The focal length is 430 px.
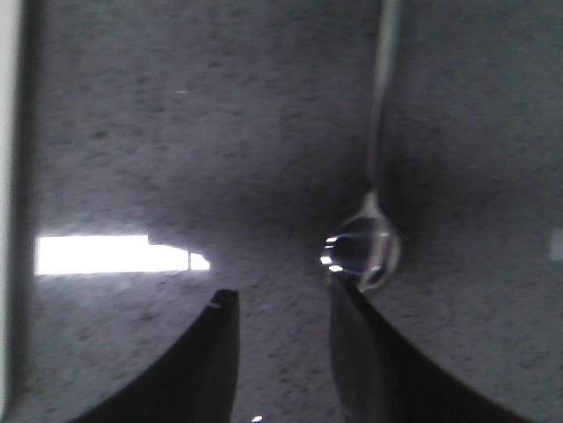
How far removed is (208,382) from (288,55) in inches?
6.38

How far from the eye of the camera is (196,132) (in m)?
0.202

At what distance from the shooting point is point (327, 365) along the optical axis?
0.220 m

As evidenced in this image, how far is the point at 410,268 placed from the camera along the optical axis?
0.220 metres

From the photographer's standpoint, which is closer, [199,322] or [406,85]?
[199,322]

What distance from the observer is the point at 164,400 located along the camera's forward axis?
6.7 centimetres

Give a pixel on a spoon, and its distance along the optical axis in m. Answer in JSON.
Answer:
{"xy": [364, 246], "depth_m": 0.216}

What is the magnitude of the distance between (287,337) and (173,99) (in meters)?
0.127

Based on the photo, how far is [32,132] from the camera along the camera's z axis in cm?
19.5

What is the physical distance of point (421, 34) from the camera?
0.209 metres

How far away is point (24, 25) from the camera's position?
0.187 m

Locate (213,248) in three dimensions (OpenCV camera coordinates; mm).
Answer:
(-31, 23, 208)

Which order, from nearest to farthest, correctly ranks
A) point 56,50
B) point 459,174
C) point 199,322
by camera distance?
point 199,322 < point 56,50 < point 459,174

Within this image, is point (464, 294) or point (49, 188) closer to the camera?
point (49, 188)

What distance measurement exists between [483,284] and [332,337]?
13.5 cm

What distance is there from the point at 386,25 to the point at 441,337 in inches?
6.21

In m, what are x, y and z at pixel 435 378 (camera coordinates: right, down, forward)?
(0.026, 0.029, 0.072)

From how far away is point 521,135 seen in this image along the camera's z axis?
8.62 inches
